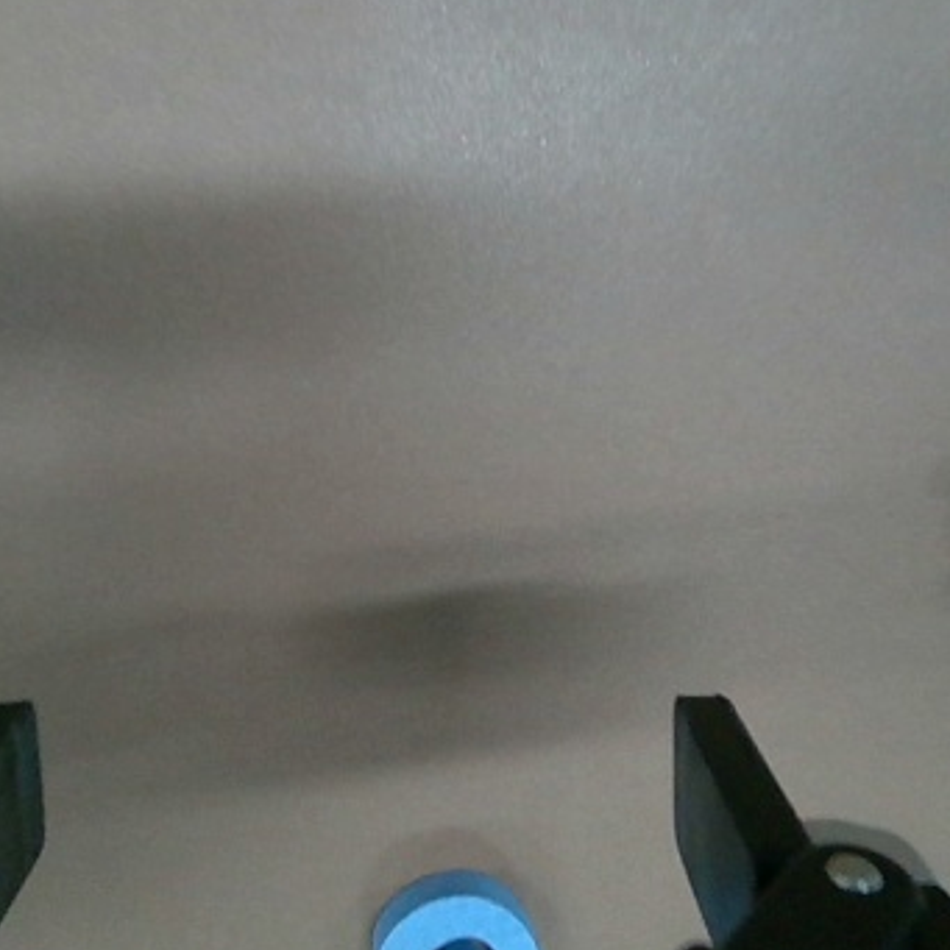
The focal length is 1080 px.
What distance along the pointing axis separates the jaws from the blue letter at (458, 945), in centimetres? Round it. 4 cm.
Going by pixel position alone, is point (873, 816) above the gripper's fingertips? No.
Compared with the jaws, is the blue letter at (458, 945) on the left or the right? Right.
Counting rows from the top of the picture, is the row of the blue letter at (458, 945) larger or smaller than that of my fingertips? Larger.
